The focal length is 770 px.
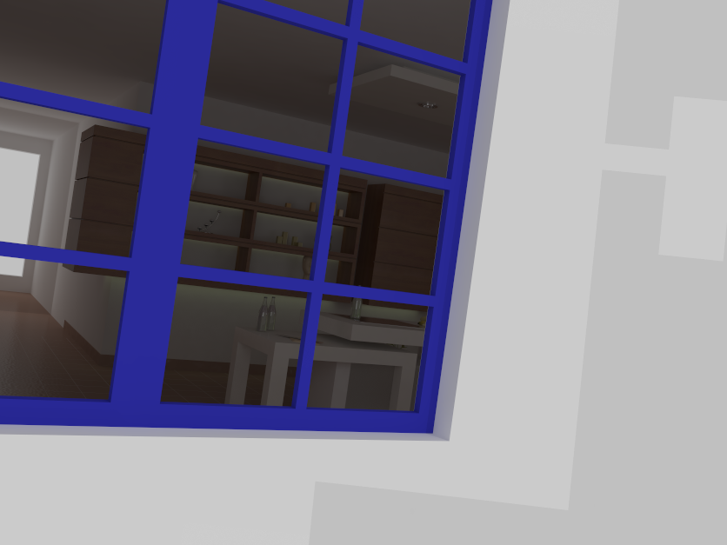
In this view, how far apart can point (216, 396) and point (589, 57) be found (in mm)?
4483

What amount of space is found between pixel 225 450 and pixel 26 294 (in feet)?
38.2

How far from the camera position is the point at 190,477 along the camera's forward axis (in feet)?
5.95

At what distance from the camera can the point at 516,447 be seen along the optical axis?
2267 millimetres

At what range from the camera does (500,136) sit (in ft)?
7.09

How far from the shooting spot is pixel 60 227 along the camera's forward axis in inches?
406

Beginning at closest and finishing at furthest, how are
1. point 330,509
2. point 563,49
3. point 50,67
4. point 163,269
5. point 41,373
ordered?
point 163,269
point 330,509
point 563,49
point 41,373
point 50,67

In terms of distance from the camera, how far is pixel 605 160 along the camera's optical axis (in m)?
2.36

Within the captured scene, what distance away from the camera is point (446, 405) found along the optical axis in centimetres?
219

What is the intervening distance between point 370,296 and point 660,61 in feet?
4.06

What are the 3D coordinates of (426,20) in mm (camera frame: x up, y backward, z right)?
(1333, -4046, 333)

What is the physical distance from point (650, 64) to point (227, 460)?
1.75m

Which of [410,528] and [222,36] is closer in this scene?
[410,528]

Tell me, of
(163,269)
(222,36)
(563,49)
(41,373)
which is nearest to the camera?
(163,269)

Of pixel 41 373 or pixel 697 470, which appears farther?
pixel 41 373

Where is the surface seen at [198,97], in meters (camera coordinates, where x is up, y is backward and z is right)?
(0.42, -1.84, -0.39)

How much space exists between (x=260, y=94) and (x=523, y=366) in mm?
4848

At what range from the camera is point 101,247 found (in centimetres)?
632

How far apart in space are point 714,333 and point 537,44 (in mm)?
1206

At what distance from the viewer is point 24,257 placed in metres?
1.69

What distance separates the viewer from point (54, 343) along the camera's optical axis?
7.62 metres

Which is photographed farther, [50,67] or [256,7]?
[50,67]

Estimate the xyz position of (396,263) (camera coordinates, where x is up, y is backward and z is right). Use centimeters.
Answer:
(9, -764, 33)
